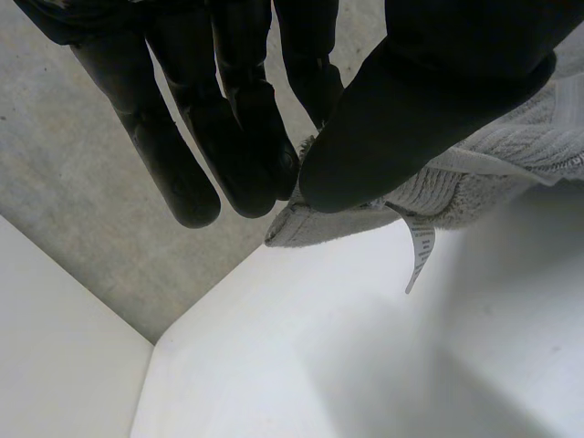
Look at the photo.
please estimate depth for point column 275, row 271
about 0.62 metres
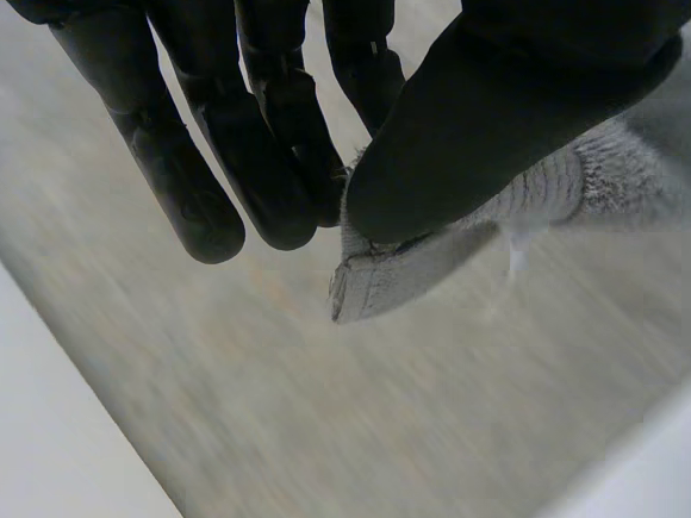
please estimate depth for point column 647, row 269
about 0.58 metres
